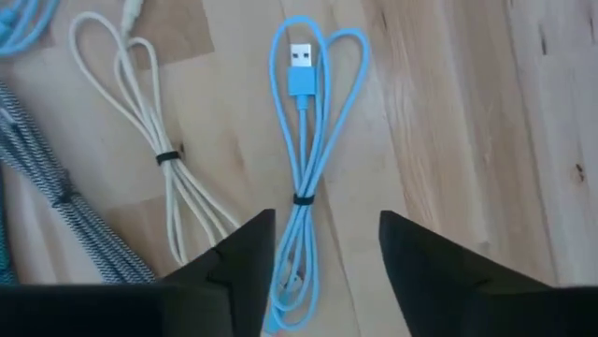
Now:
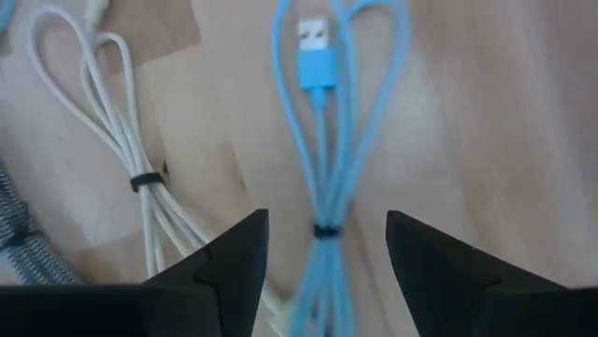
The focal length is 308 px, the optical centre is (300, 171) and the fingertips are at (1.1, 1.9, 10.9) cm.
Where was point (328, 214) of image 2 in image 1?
[304, 189]
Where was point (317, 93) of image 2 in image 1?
[301, 99]
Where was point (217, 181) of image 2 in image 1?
[222, 158]
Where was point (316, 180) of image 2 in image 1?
[297, 164]
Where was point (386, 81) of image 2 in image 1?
[351, 93]
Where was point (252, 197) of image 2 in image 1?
[250, 174]
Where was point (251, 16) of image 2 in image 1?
[255, 36]
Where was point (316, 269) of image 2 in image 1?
[294, 226]
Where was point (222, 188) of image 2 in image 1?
[226, 164]
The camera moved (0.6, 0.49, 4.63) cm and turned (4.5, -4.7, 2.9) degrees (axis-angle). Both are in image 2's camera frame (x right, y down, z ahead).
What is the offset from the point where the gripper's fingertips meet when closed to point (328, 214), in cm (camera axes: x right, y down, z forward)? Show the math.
Same point in image 1: (304, 189)
Lens distortion: small
Corrected for the turn = (304, 189) rotated by (-4.5, 4.7, -2.9) degrees = (331, 213)
Disparity in x = 331 - 328 = 3 px, too small to triangulate
Depth ~ 12.7 cm
Right of the camera = (x - centre x) * depth / focal length = (328 - 300) * 12.7 / 308 = 1.2 cm
Down from the camera = (y - centre y) * depth / focal length = (214 - 171) * 12.7 / 308 = 1.8 cm
Offset = (right, down, depth) - fingertips = (1.2, 1.8, 12.7) - (1.1, 1.9, 10.9) = (0.1, -0.1, 1.8) cm
Between the fingers? no
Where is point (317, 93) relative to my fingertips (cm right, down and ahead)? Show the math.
Same point in image 1: (301, 99)
Lens distortion: small
Corrected for the turn = (301, 99) rotated by (-4.5, 4.7, -2.9) degrees = (323, 123)
Disparity in y = 123 - 93 = 30 px
Pixels from centre = 123 - 171 = -48 px
Depth = (focal length * move down - pixels from centre * move ahead) / disparity = (308 * 0.49 - (-48) * 4.63) / 30 = (150.92 - (-222.24)) / 30 = 373.16 / 30 = 12.4 cm
Right of the camera = (x - centre x) * depth / focal length = (317 - 300) * 12.4 / 308 = 0.7 cm
Down from the camera = (y - centre y) * depth / focal length = (93 - 171) * 12.4 / 308 = -3.1 cm
Offset = (right, down, depth) - fingertips = (0.7, -3.1, 12.4) - (1.1, 1.9, 10.9) = (-0.4, -5.0, 1.5) cm
Between the fingers? no
